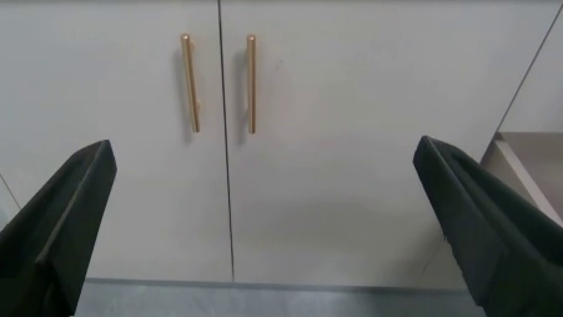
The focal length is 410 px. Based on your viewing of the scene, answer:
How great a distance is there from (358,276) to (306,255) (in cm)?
14.9

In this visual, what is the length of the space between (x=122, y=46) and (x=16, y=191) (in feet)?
1.273

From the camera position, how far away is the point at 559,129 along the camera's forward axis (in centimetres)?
65.3

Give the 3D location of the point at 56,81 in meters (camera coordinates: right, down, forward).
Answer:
(-0.325, -0.112, 0.549)

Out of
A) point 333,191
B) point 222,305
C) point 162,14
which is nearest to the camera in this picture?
point 162,14

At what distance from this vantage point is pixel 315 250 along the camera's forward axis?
841 millimetres

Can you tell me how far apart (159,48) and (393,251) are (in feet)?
2.015

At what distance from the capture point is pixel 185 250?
32.46 inches

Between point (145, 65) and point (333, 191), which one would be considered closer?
point (145, 65)

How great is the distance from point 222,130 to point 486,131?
406 millimetres

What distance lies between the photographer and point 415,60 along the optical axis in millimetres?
561

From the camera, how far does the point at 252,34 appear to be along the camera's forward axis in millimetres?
522

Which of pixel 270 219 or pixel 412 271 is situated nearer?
pixel 270 219

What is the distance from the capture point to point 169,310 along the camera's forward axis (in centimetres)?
95.5

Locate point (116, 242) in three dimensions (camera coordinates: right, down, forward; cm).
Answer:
(-34.4, 17.7, 79.9)

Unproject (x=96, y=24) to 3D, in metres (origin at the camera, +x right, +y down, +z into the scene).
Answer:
(-0.239, -0.175, 0.499)

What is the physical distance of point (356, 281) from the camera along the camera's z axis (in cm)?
92.3

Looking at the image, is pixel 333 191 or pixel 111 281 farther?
pixel 111 281

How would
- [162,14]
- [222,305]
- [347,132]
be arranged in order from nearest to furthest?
[162,14]
[347,132]
[222,305]

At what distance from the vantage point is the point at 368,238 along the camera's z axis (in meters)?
0.819

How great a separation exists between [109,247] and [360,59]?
621mm

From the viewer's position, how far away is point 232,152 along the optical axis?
653mm

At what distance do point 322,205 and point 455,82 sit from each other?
30.0cm
